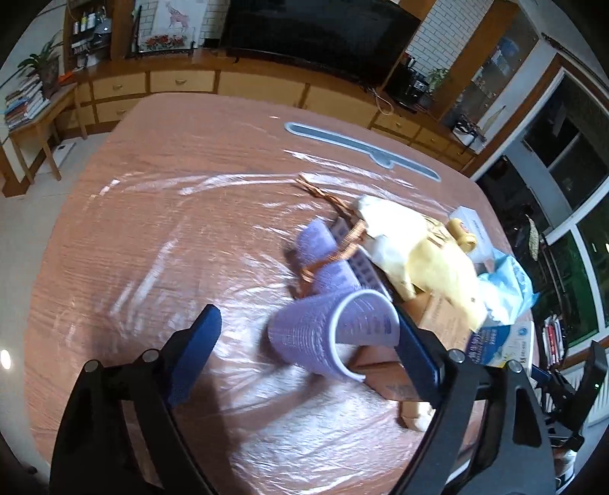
**How far off is the point at (x=265, y=87) from whoever took this picture? Give it in cm. A rough figure will do. Leave out the unit.**
121

**Would the point at (x=259, y=307) be farther from the viewpoint than the point at (x=314, y=352)?**
Yes.

**I need the actual distance from the point at (x=314, y=352) to the point at (x=318, y=398), not the on-screen one. Give it in cm. A rough figure will do. Leave out the unit.**
7

**Say which is more distant from the camera: the point at (x=318, y=398) or the point at (x=401, y=376).**
point at (x=318, y=398)

**I need the actual distance from the point at (x=495, y=164) to the point at (x=265, y=87), not the on-screen one. Give it in cm. A rough figure will do. Leave out the unit.**
321

**Determine whether the point at (x=257, y=149) or the point at (x=495, y=164) is closer to the camera.**
point at (x=257, y=149)

